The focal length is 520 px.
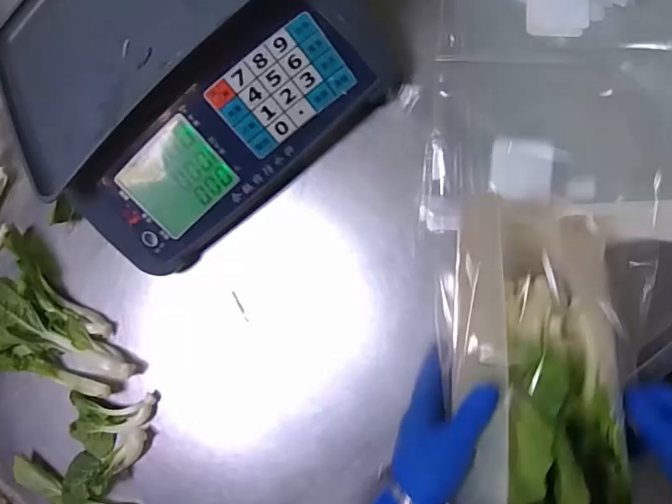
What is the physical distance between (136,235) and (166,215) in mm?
37

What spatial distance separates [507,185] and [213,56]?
0.28 m

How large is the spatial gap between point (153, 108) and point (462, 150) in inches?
11.04

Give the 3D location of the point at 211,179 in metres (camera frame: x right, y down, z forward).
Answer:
(-0.116, -0.064, 0.460)

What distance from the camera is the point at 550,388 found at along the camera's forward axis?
1.058ft

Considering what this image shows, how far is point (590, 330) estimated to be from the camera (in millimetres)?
346

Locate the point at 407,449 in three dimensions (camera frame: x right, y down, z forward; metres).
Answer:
(0.044, 0.136, 0.335)

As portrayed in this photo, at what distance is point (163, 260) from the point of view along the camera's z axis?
0.49 metres

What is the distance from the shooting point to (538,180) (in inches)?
16.81

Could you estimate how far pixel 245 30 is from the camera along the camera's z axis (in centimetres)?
39.5

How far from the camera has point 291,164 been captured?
47.1 centimetres

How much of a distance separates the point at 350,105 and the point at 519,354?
0.26m

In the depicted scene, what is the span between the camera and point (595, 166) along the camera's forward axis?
41.4 centimetres

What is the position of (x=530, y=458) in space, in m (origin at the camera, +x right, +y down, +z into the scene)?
(0.122, 0.139, 0.304)

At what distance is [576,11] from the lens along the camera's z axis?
41.9cm

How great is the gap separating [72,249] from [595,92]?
59.7cm

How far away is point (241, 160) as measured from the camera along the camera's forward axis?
0.46 meters
